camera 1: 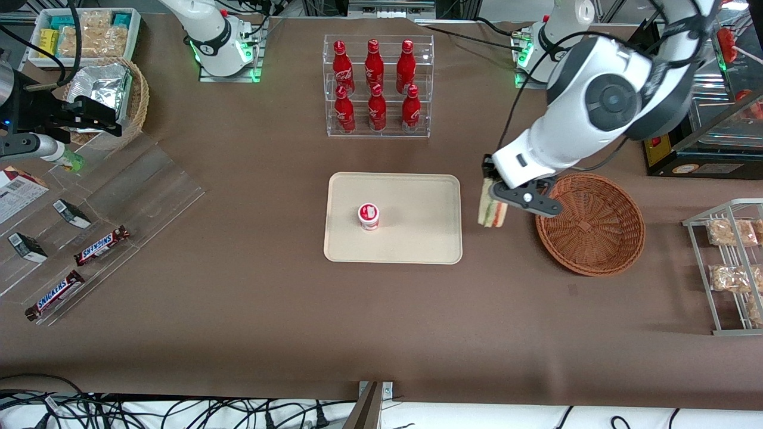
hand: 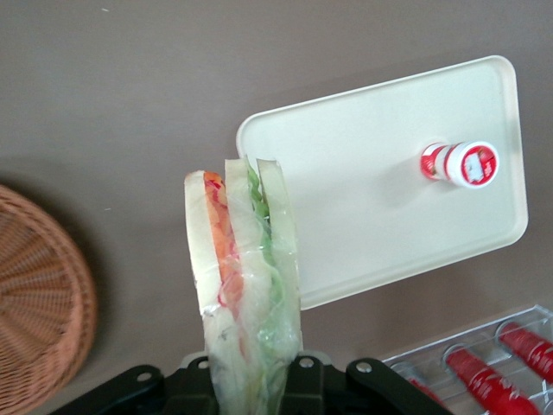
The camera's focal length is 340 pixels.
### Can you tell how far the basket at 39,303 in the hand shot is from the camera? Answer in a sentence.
The z-distance from the camera to the basket at 39,303 in the hand shot is 40.1 cm.

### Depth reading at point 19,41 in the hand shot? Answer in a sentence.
The image puts point 19,41 in the hand shot at a depth of 36.1 cm.

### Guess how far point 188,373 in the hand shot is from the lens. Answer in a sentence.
The camera sees point 188,373 in the hand shot at a depth of 11.0 cm.

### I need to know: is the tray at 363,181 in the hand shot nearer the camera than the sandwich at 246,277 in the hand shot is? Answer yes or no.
No

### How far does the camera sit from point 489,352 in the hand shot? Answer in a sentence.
Looking through the camera, point 489,352 in the hand shot is about 52.0 cm away.

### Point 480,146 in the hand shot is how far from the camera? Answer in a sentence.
Point 480,146 in the hand shot is at a depth of 36.8 cm.

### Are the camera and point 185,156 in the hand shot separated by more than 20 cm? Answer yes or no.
Yes

